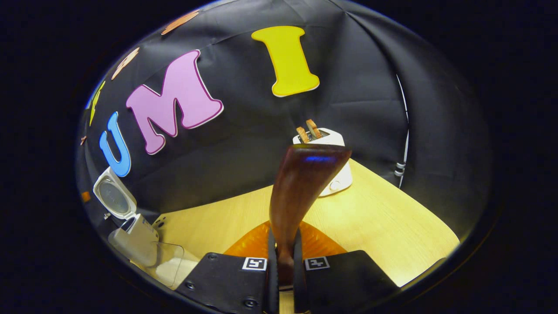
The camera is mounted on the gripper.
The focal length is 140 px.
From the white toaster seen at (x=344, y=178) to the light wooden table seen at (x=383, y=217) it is 15.0 cm.
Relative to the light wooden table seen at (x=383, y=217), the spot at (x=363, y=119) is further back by 19.2 cm.
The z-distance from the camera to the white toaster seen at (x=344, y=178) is 32.0 cm.
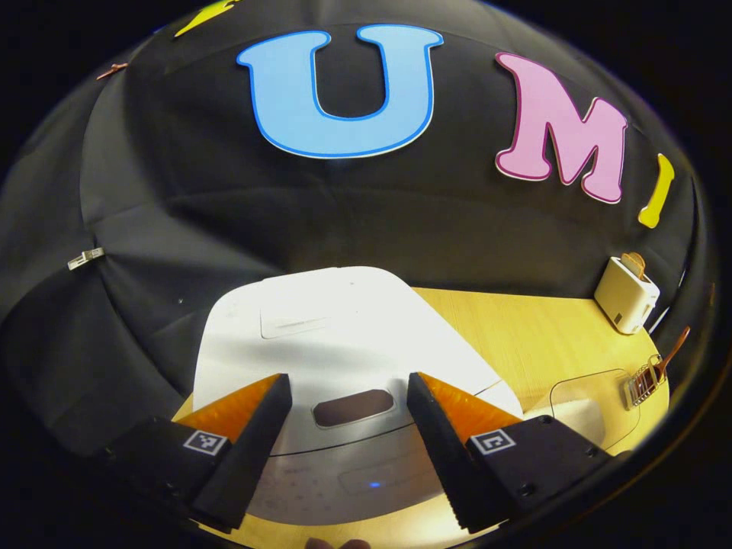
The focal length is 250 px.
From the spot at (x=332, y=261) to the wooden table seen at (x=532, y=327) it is 50.2 cm.
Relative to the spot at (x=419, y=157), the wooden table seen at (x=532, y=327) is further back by 12.0 cm.
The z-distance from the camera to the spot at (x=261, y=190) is 40.7 cm.
